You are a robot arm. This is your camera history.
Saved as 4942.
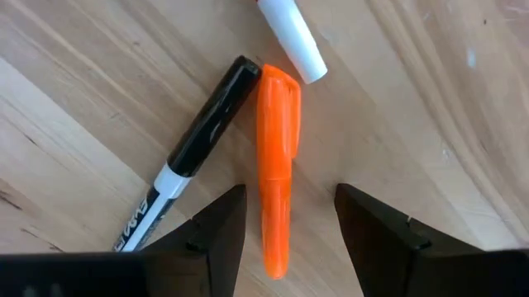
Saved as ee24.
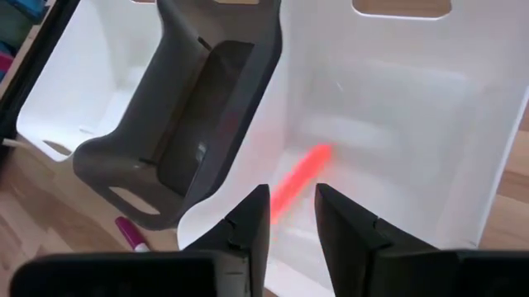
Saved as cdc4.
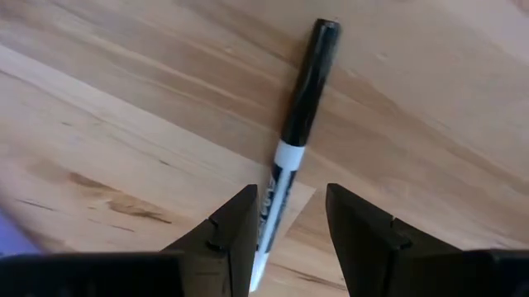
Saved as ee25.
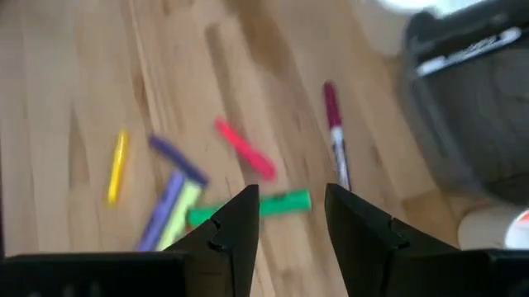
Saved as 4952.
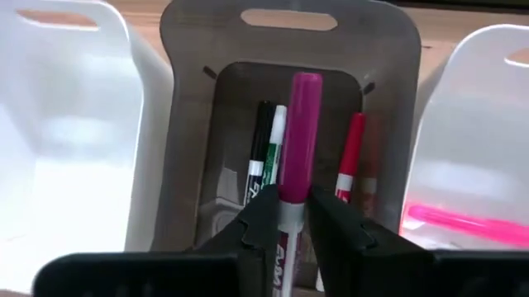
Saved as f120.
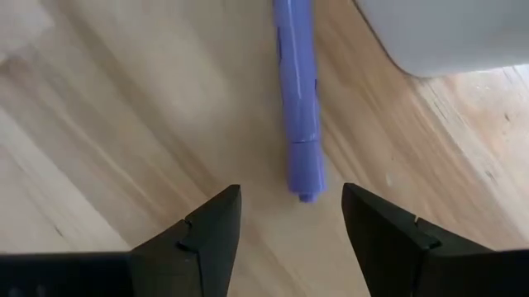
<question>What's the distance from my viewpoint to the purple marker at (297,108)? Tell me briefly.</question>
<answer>Roughly 4.9 in.</answer>
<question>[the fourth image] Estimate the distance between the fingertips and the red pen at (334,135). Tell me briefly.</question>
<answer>approx 6.1 in</answer>
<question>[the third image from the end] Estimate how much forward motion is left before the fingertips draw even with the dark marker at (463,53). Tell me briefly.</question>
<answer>Something like 6.1 in.</answer>
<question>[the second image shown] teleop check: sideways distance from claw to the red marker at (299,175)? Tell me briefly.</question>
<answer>About 0.5 in to the right, I think.</answer>
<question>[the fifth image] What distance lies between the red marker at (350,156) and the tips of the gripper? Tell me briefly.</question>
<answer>Around 4.0 in to the red marker at (350,156).</answer>
